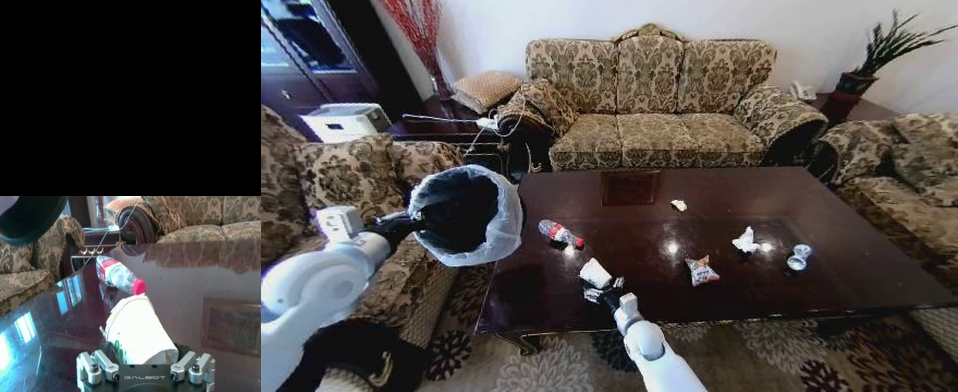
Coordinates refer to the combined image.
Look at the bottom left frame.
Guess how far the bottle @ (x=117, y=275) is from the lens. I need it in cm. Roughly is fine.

38cm.

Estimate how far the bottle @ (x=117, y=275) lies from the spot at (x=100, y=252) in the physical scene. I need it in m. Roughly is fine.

1.31m.

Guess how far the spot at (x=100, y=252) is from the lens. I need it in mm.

1614mm.

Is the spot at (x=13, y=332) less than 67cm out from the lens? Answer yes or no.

Yes.

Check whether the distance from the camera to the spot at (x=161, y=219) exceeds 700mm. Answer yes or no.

Yes.

